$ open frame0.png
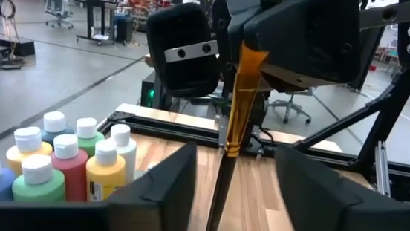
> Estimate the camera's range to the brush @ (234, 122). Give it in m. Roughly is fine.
0.1 m
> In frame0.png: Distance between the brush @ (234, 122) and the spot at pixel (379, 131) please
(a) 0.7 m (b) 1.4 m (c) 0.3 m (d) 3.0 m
a
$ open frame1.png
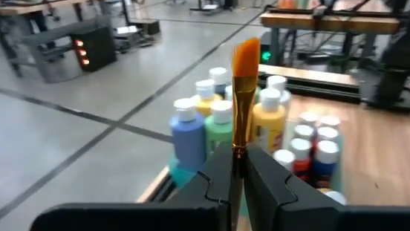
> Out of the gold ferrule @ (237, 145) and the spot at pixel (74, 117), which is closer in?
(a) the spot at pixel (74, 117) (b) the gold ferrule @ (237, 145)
b
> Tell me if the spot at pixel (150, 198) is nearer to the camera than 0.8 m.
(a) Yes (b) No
a
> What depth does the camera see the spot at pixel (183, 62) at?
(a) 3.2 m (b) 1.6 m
a
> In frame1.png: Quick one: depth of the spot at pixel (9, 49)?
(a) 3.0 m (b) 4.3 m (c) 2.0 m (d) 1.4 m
a
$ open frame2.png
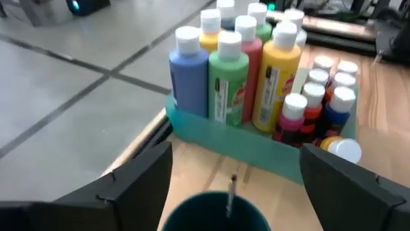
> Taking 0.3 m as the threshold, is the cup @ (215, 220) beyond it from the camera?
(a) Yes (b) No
b
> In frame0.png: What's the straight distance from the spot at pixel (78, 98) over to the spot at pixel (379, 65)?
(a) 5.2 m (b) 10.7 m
a
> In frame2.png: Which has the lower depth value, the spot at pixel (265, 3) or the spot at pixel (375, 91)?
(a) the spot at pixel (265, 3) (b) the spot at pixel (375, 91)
b
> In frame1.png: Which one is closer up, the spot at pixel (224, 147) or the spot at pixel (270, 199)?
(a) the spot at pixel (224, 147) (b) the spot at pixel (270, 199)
b
